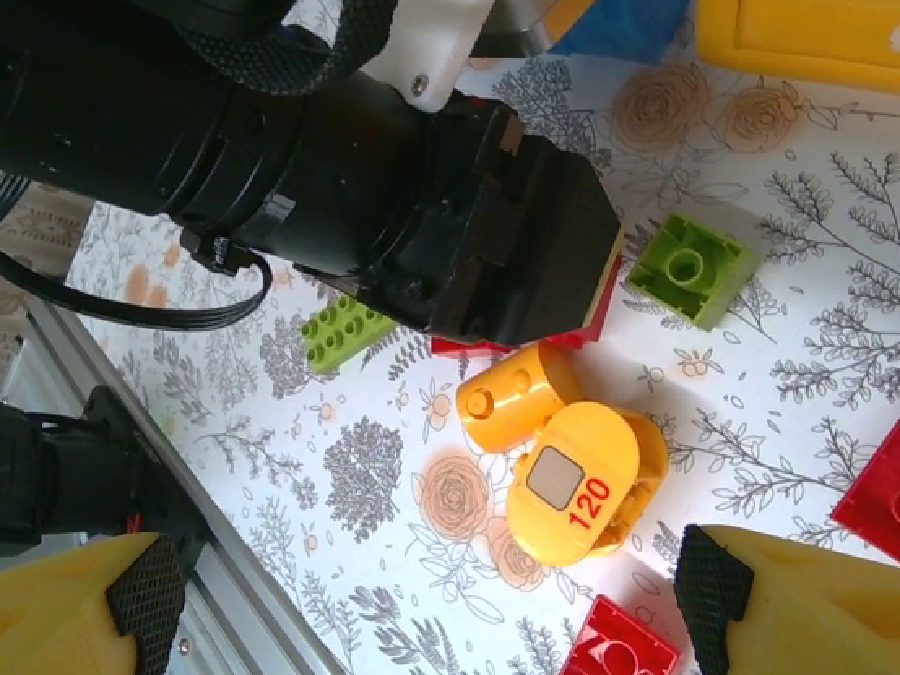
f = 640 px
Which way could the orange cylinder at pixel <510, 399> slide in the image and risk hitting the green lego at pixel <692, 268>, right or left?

Right.

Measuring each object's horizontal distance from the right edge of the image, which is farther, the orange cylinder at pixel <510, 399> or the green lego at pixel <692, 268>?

The orange cylinder.

